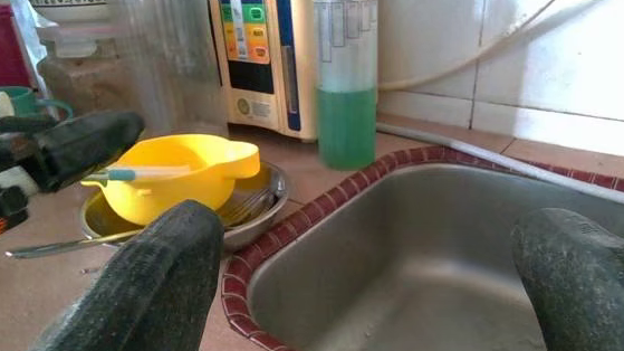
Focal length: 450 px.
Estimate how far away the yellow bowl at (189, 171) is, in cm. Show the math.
Physical size ≈ 11.6 cm
Endpoints: (103, 192), (258, 156)
Size in the image = √((258 − 103)² + (192 − 156)²) = 159 px
Distance = focal length × physical size ÷ size in the image = 450 × 11.6 ÷ 159 = 32.8 cm
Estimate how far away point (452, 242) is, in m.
0.499
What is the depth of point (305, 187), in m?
0.421
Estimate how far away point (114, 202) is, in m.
0.328
